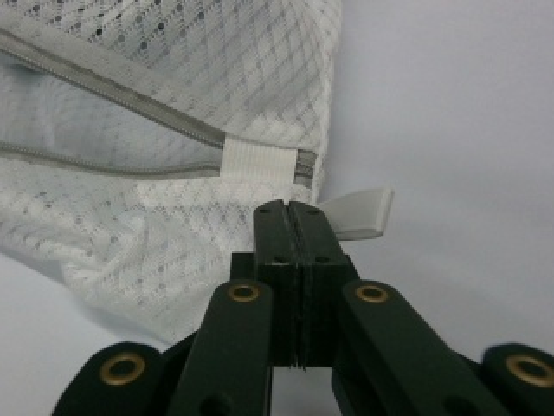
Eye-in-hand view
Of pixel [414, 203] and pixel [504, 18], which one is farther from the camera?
pixel [504, 18]
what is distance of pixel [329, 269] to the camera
~7.7 cm
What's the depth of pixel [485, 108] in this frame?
~15.0 cm
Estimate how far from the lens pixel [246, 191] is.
~13.0 cm
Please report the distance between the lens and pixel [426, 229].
~14.1 cm
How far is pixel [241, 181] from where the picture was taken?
~13.3 cm
